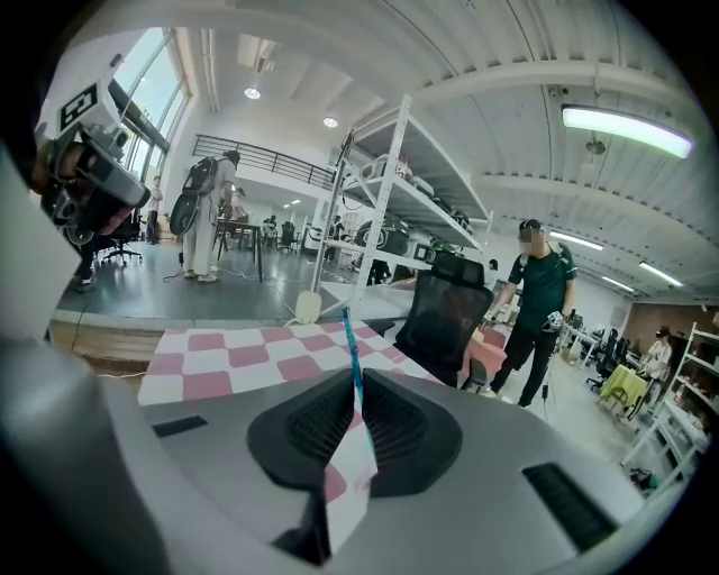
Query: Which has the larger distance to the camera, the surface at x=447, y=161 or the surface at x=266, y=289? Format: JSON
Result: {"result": "surface at x=266, y=289"}
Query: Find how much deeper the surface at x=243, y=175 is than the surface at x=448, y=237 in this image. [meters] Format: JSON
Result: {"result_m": 2.63}
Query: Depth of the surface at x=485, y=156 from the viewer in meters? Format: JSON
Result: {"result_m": 1.86}
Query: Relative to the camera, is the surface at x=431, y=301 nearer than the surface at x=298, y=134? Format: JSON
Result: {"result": true}
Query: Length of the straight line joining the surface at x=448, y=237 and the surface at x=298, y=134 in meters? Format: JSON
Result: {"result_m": 6.67}
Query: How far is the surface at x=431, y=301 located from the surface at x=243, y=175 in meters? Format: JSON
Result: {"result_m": 6.87}
